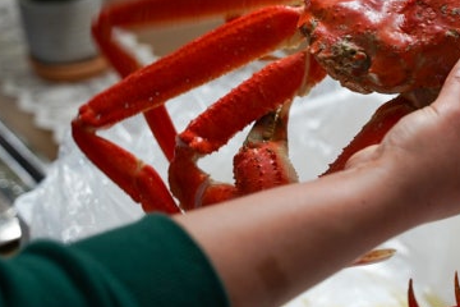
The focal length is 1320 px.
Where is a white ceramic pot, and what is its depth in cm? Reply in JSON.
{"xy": [60, 26], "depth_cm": 131.5}
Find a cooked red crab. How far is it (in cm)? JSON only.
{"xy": [410, 59], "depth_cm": 82.1}
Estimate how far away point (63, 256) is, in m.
0.67
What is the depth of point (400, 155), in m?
0.73
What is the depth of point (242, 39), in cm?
86.8
